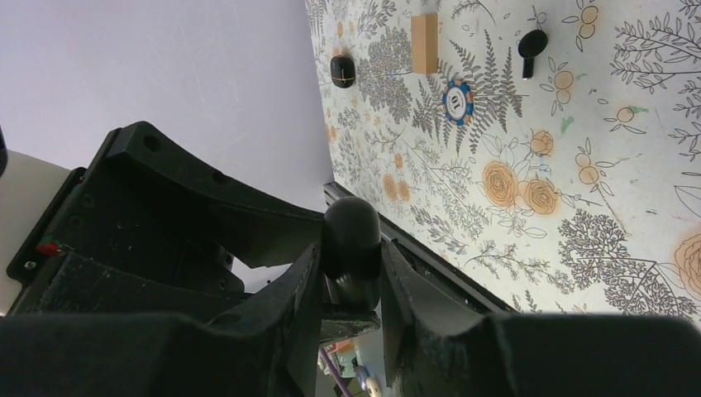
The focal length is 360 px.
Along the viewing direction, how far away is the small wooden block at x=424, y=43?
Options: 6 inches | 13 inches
13 inches
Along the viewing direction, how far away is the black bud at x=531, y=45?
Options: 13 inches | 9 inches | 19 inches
9 inches
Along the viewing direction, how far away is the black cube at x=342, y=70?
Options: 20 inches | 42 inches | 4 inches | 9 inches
20 inches
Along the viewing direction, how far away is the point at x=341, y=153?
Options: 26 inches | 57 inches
26 inches
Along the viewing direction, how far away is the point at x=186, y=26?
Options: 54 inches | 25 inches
25 inches
